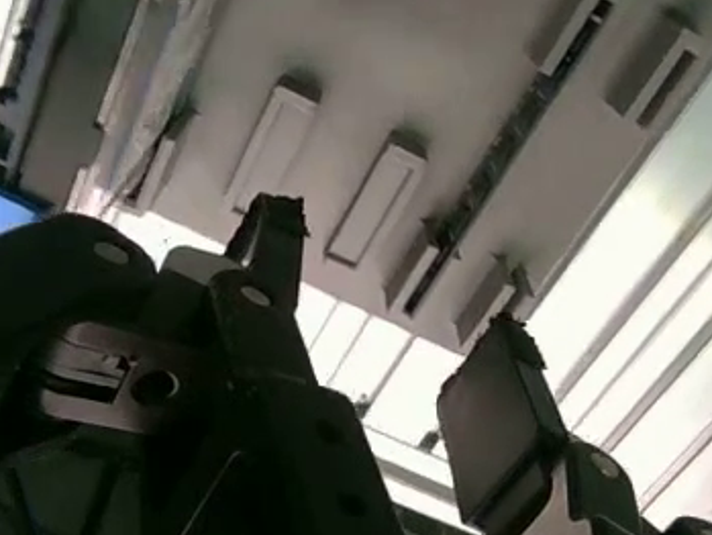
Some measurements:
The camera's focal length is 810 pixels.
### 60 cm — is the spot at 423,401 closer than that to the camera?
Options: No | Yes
Yes

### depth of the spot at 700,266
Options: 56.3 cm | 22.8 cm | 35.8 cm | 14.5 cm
35.8 cm

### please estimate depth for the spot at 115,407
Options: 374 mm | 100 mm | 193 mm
100 mm

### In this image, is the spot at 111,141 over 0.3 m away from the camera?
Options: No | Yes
No

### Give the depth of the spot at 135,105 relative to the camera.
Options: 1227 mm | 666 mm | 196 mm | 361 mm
196 mm

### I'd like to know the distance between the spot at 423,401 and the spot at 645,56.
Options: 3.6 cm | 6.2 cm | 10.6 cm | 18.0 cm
18.0 cm

